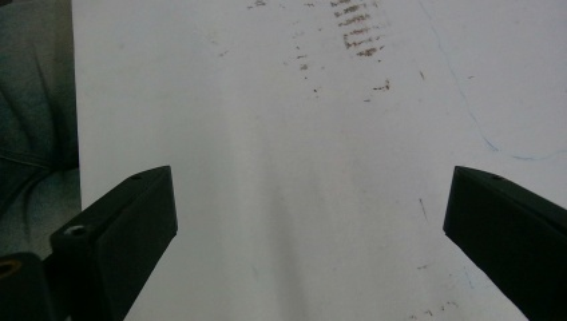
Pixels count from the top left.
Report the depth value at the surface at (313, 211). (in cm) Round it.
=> About 20 cm.
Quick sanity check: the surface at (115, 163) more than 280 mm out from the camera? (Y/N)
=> N.
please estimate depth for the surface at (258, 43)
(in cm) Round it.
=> About 24 cm.
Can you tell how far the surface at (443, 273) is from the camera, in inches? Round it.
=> About 8 in.
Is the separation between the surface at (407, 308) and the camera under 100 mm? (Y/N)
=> N.
